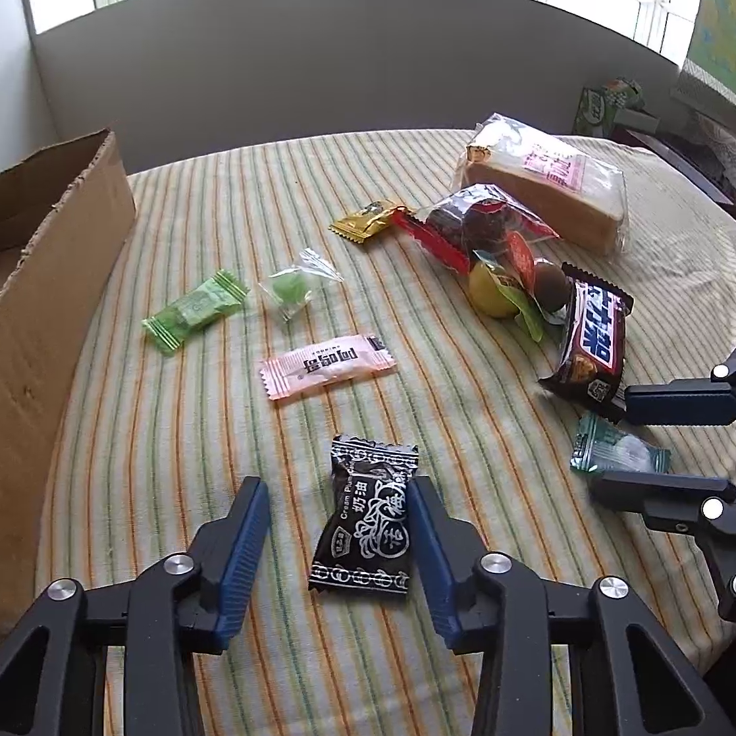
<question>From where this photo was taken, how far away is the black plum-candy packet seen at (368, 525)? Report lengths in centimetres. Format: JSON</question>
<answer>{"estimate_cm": 11.0}</answer>
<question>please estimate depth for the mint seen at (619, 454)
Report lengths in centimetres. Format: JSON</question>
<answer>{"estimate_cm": 12.5}</answer>
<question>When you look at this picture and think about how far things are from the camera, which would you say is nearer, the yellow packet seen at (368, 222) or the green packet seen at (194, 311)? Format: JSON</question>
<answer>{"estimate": "green packet"}</answer>
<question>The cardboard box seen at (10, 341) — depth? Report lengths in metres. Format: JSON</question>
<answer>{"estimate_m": 0.100}</answer>
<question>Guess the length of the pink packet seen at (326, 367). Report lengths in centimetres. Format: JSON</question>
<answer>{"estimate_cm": 4.9}</answer>
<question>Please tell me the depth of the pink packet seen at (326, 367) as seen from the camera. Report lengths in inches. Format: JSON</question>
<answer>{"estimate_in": 5.9}</answer>
